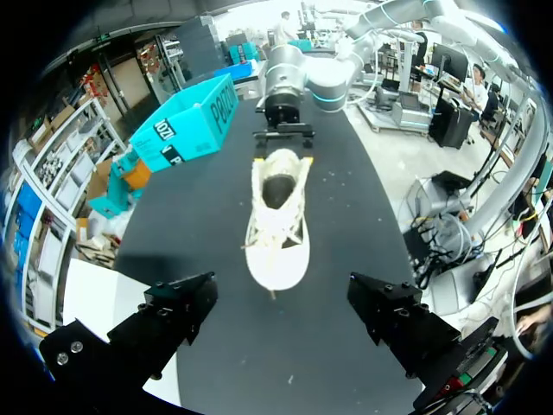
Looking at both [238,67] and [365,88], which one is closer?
[238,67]

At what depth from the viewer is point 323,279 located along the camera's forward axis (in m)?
0.260

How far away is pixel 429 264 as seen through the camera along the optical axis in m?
0.744

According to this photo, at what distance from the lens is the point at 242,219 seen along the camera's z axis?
34.6cm

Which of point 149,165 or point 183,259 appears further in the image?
point 149,165

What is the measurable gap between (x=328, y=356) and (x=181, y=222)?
38.6cm

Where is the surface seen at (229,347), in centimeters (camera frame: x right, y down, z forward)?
(-8.1, 20.6, 21.7)

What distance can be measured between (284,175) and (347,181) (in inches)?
5.68

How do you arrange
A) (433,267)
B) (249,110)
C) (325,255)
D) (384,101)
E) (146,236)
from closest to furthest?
(325,255) → (146,236) → (249,110) → (433,267) → (384,101)

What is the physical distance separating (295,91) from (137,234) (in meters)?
0.530

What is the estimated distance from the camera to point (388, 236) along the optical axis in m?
0.278

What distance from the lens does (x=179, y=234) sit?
1.147 feet

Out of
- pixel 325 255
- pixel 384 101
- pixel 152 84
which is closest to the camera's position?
pixel 325 255

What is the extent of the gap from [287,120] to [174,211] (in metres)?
0.334

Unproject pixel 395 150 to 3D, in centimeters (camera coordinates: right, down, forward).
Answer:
(107.8, -59.6, 142.8)

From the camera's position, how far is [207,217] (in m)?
0.362

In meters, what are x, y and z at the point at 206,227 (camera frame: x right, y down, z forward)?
(-0.152, 0.031, 0.348)

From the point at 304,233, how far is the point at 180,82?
3.997 m

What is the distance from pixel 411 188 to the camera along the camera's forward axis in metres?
0.922

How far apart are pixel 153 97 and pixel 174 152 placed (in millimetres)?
3725

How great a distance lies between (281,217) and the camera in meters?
0.236

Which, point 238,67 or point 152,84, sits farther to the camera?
point 152,84

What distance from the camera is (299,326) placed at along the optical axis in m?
0.226
